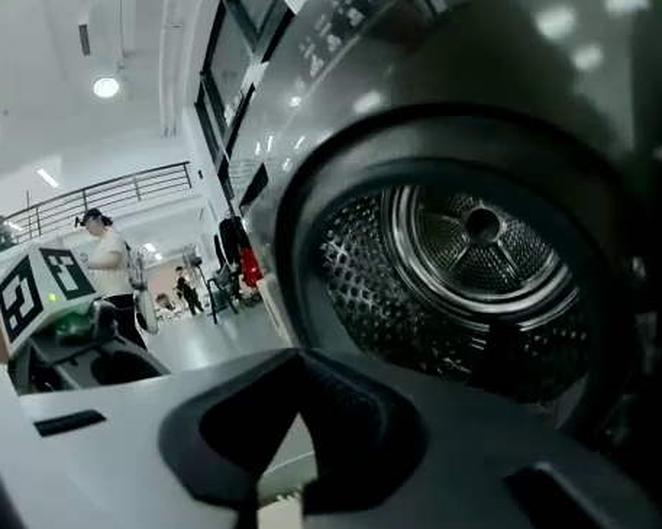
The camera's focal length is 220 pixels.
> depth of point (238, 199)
I'd say 401 millimeters.
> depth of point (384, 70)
I'd say 119 millimeters.
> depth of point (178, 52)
I'd say 2272 millimeters.
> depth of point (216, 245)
I'd say 3343 millimeters.
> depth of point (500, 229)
I'd say 500 millimeters.
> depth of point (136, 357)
I'd say 156 millimeters.
